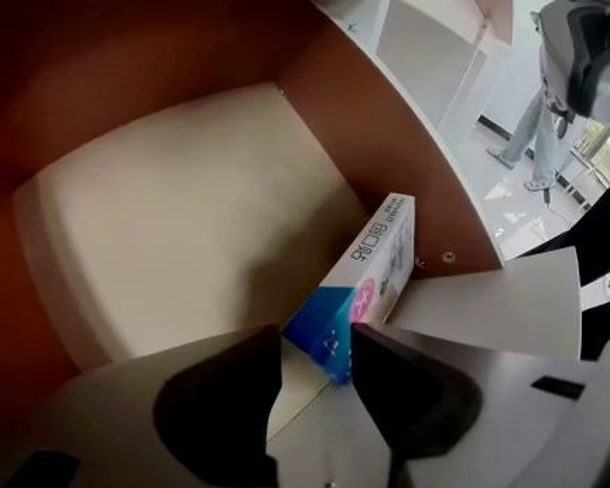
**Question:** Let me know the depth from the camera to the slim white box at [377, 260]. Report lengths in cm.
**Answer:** About 12.3 cm

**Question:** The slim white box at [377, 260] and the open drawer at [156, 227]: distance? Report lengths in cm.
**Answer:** About 15.4 cm

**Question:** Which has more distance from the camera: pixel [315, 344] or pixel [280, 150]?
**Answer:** Pixel [280, 150]

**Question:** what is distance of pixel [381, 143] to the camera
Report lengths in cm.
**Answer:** About 14.5 cm

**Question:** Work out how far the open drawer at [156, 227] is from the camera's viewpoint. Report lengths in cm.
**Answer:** About 14.1 cm

